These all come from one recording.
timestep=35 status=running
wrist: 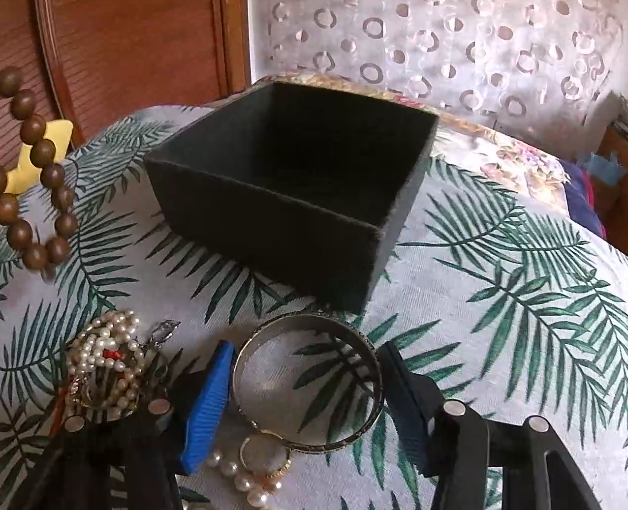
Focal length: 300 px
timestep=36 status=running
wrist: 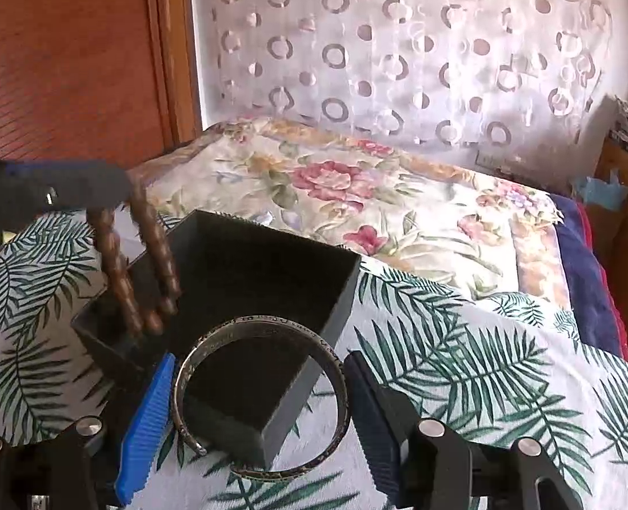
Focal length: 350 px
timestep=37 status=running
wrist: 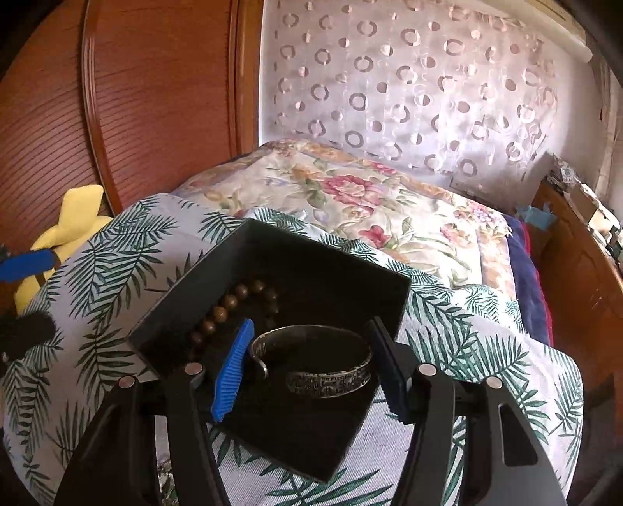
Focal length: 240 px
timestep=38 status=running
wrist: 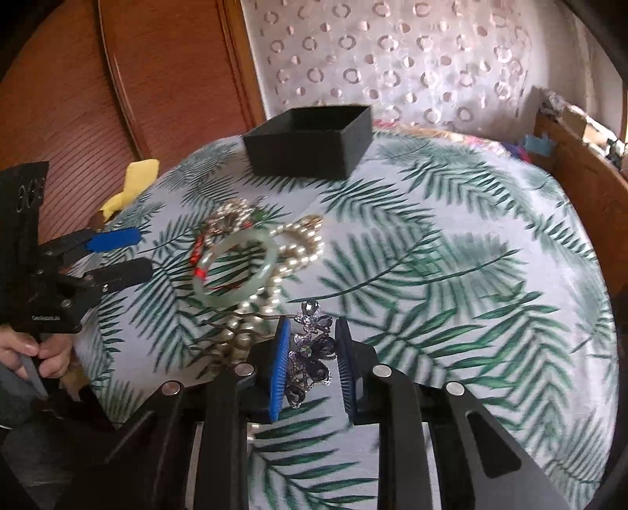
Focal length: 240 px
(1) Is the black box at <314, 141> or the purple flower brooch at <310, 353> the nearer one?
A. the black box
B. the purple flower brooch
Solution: B. the purple flower brooch
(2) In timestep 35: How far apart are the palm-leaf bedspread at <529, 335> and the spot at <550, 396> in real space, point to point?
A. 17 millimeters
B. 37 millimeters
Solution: B. 37 millimeters
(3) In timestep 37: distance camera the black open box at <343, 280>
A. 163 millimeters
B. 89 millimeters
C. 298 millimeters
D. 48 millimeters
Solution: A. 163 millimeters
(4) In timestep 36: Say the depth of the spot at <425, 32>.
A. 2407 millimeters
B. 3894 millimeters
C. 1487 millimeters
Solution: C. 1487 millimeters
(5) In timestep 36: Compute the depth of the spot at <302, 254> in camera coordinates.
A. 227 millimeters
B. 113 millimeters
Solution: A. 227 millimeters
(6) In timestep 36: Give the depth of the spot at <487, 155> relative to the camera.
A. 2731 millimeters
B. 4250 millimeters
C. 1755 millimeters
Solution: C. 1755 millimeters
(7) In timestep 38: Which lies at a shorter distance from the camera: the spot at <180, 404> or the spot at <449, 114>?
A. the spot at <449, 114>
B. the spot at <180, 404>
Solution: B. the spot at <180, 404>
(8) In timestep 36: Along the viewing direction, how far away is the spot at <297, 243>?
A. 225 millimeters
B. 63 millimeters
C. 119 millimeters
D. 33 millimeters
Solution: A. 225 millimeters
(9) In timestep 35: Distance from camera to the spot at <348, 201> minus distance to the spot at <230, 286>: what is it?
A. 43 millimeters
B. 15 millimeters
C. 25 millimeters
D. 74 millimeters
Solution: A. 43 millimeters
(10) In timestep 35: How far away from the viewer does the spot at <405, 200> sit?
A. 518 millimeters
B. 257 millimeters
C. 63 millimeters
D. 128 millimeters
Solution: D. 128 millimeters
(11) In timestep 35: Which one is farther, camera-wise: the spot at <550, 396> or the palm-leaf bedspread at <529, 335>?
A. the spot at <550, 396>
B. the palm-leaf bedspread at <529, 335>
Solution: B. the palm-leaf bedspread at <529, 335>
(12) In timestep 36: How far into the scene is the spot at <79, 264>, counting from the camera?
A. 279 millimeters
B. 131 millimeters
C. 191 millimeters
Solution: A. 279 millimeters
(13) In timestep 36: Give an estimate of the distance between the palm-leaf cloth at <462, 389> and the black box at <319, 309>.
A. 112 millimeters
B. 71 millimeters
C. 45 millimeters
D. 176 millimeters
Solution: A. 112 millimeters
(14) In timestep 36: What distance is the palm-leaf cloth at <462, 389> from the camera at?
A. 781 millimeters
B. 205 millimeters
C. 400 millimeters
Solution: B. 205 millimeters
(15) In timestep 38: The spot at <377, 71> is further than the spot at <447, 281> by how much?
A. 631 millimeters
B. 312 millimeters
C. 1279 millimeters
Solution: C. 1279 millimeters
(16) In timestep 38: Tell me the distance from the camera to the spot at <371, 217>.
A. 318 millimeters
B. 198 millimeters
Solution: B. 198 millimeters
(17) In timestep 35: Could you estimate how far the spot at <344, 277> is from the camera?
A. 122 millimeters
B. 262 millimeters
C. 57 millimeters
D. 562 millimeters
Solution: A. 122 millimeters
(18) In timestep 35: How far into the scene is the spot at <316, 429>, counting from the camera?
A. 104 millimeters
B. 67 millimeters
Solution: A. 104 millimeters
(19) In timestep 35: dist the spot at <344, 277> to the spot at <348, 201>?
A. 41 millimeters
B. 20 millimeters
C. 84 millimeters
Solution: C. 84 millimeters
